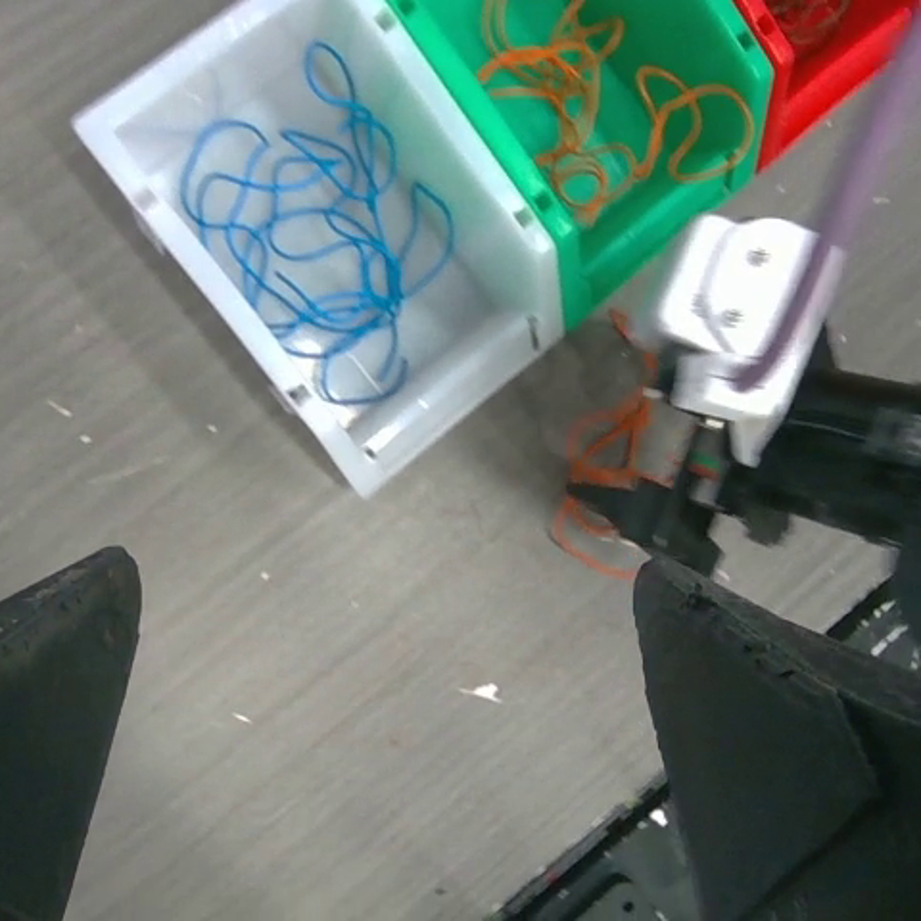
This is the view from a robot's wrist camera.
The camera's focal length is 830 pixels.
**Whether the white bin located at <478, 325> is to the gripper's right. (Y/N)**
Y

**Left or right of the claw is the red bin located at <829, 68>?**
right

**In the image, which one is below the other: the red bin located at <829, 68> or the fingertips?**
the fingertips

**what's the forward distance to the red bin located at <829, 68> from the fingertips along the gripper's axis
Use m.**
about 0.302 m

